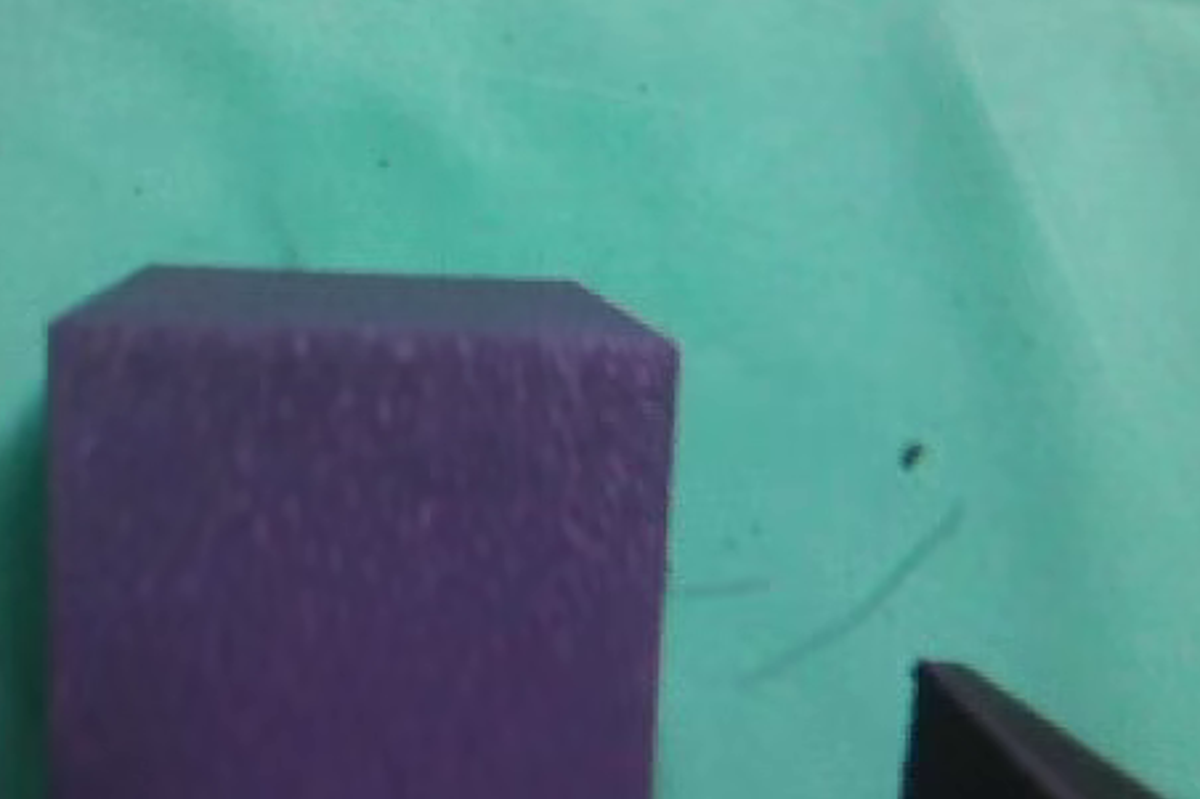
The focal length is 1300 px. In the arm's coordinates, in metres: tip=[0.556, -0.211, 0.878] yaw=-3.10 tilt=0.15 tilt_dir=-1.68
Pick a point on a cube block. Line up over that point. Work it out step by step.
Cube block: at (359, 630)
Going straight down, the gripper lands at: (423, 647)
Error right in the image ≈ -0.006 m
Error up in the image ≈ 0.002 m
Image right, in the arm's axes = (cos(yaw), sin(yaw)) = (cos(-3.10), sin(-3.10)) = (-0.999, -0.042)
Image up, in the arm's axes = (-sin(yaw), cos(yaw)) = (0.042, -0.999)
Move = error right × image right + error up × image up = -0.006 × (-0.999, -0.042) + 0.002 × (0.042, -0.999) = (0.006, -0.002) m
Target = tip + move = (0.556, -0.211) + (0.006, -0.002) = (0.562, -0.213) m
Distance to move = √(0.006² + (-0.002)²) = 0.006 m
Lined up to begin with (within 0.02 m)? 0.006 < 0.02, so yes
